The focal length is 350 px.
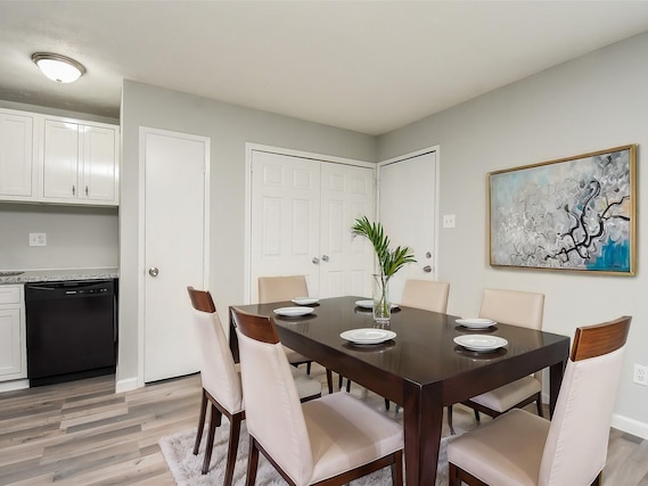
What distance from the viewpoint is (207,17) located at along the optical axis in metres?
2.04

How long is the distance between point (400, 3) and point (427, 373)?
6.22 ft

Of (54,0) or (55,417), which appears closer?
(54,0)

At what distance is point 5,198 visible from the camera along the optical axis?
111 inches

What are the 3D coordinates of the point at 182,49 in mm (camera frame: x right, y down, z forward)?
(-957, -1311, 2366)

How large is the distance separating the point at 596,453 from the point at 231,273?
278 centimetres

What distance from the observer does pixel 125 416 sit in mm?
2361

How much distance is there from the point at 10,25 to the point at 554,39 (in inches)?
131

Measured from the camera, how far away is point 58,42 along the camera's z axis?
89.0 inches

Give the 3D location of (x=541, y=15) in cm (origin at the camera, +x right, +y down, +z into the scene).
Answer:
(123, -128, 200)

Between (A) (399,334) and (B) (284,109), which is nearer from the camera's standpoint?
(A) (399,334)

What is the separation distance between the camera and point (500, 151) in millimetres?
2937

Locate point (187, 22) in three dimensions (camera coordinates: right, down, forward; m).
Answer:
(-0.81, -1.31, 2.08)

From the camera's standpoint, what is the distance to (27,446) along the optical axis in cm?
199

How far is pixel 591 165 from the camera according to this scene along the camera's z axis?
237 cm

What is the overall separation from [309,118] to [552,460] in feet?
11.2

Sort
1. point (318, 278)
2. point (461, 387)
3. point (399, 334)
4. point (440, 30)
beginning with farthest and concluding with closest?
1. point (318, 278)
2. point (440, 30)
3. point (399, 334)
4. point (461, 387)

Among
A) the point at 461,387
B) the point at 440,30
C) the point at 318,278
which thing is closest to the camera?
the point at 461,387

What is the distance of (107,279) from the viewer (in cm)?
300

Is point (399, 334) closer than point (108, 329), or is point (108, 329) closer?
point (399, 334)

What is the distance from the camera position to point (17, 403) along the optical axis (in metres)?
2.54

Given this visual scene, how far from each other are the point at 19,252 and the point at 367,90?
3.46 meters

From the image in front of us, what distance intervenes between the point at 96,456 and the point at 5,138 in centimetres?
256
